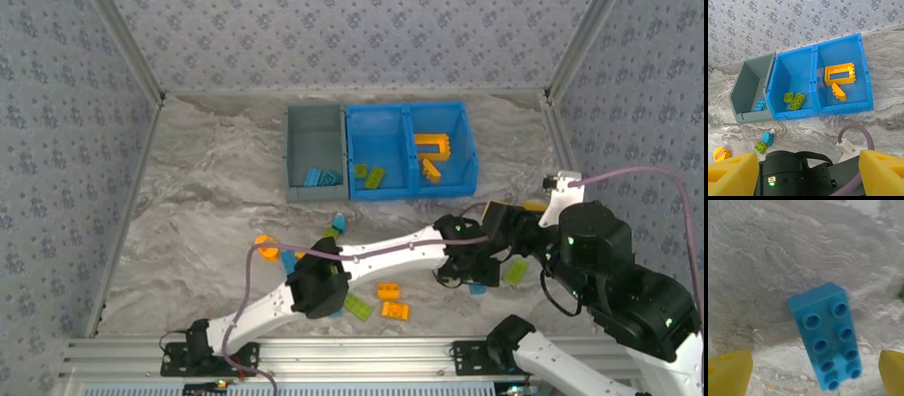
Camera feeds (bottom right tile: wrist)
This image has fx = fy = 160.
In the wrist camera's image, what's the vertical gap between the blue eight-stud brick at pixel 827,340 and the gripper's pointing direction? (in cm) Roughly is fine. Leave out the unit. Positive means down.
-1
